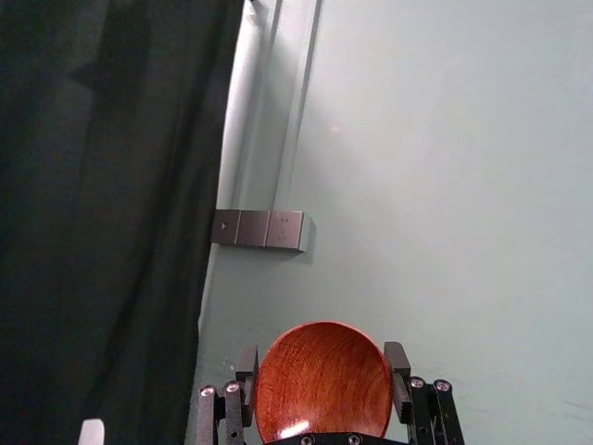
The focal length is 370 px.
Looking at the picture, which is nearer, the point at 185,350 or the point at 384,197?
the point at 384,197

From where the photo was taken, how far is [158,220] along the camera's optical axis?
0.881 m

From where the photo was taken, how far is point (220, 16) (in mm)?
967

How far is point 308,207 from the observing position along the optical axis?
0.848m

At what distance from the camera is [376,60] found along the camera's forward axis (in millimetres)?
826

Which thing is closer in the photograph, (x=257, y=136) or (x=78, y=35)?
(x=78, y=35)

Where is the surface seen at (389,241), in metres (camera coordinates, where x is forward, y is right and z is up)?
(0.738, 0.189, -0.037)

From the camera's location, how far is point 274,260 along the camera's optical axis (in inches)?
34.05

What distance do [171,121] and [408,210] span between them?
599mm

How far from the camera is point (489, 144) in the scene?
67.8 cm

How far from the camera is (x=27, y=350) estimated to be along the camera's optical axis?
2.300 ft

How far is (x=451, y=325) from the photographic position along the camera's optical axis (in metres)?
0.653

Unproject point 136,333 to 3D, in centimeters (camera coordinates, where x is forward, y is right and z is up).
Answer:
(84.1, -36.9, -25.5)

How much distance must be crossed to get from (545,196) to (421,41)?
0.412 meters

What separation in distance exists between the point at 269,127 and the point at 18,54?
0.531 m

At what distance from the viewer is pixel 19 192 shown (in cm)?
68.2

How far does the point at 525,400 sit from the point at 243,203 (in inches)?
27.78

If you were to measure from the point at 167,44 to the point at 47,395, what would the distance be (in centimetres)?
82.1

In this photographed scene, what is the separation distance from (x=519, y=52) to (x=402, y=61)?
222 millimetres

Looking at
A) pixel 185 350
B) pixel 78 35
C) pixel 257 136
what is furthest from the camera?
pixel 257 136

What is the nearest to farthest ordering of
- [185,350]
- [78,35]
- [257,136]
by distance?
[78,35]
[185,350]
[257,136]

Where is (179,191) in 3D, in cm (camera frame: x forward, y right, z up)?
(91.0, -29.1, 8.0)

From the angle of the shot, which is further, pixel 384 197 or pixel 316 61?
pixel 316 61
